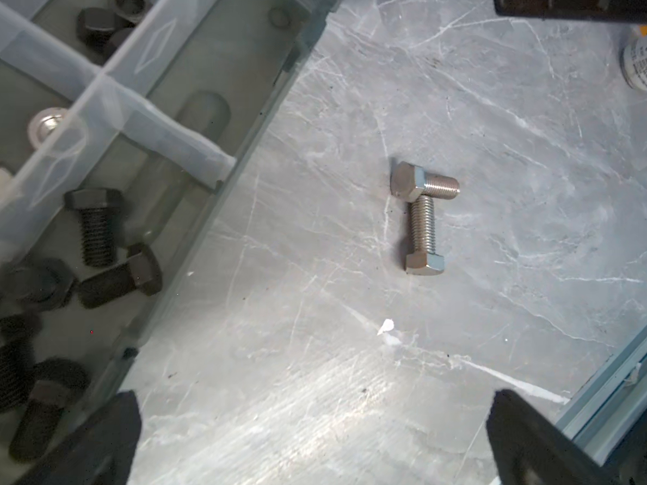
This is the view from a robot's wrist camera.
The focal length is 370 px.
the small black screw at pixel [139, 274] distance along gripper axis (cm): 8
delta to the pale divider at pixel [139, 64] (gripper frame) (cm): left: 8, up: 7 and forward: 12
left or right the small black screw at pixel [139, 274]: left
